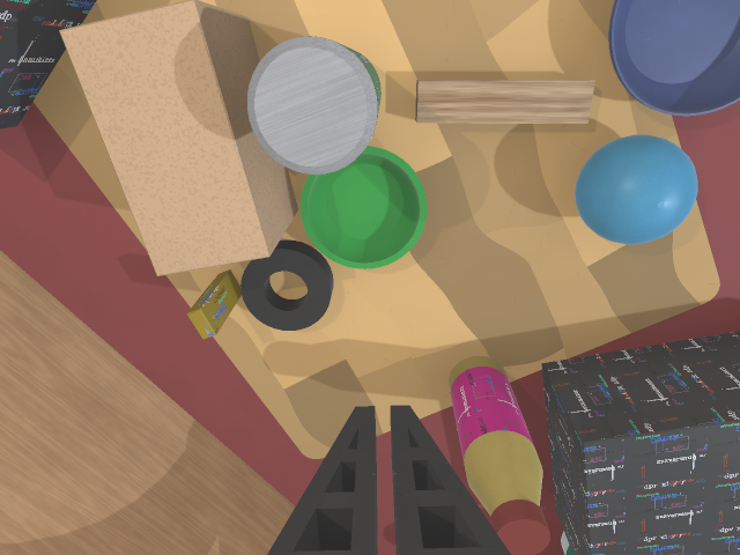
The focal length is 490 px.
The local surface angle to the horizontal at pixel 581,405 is 90 deg.
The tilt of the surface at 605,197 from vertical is 39 deg.
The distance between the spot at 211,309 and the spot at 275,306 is 2.1 inches.
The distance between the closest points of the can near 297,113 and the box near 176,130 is 0.8 inches.
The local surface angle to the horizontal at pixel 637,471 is 0 deg.
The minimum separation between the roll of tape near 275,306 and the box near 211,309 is 0.2 inches.
